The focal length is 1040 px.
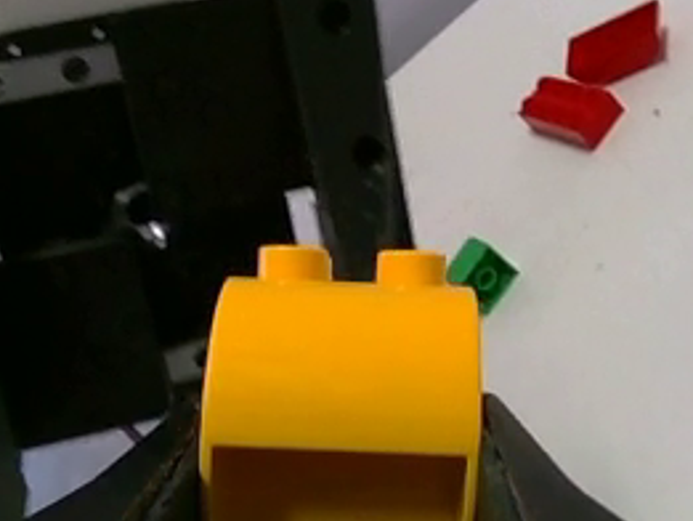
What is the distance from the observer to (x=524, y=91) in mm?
712

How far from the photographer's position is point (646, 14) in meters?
0.626

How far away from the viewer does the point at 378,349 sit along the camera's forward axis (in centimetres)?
12.1

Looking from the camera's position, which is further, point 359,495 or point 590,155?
point 590,155

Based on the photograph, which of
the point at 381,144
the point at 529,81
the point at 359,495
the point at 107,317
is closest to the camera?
the point at 359,495

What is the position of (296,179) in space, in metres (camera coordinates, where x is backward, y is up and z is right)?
(-0.259, 0.020, -0.012)

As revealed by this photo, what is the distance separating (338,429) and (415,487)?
1.2 cm

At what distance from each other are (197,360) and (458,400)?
0.165 metres

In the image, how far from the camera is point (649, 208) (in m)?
0.569

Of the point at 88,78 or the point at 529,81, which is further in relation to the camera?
the point at 529,81

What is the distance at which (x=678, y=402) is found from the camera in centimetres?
48.7

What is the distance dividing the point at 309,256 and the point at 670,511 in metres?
0.371

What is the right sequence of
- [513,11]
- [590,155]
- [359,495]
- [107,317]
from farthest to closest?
1. [513,11]
2. [590,155]
3. [107,317]
4. [359,495]

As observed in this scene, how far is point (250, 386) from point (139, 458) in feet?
0.048

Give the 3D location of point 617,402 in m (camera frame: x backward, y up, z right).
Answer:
(-0.513, -0.071, 0.136)

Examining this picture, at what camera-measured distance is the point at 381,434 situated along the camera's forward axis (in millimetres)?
117

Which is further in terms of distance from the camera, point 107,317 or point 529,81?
point 529,81

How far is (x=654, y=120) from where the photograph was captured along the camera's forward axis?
0.606m

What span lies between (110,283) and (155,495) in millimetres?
159

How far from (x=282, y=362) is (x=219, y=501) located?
17 mm

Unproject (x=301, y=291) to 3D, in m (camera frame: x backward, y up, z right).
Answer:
(-0.129, -0.004, -0.005)

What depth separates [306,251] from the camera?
0.454 feet

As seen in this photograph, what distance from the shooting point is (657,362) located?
509mm
